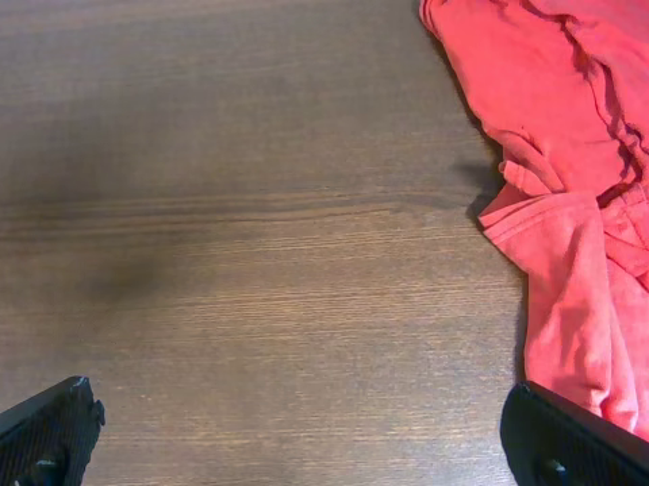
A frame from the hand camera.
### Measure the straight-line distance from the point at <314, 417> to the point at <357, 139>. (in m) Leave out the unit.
0.253

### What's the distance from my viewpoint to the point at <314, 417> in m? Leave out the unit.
0.328

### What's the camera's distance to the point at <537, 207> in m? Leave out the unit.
0.339

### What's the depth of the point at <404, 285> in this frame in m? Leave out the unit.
0.367

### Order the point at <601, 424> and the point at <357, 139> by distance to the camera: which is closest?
point at <601, 424>

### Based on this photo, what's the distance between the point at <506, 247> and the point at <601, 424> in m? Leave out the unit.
0.310

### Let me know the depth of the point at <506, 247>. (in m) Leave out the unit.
0.366

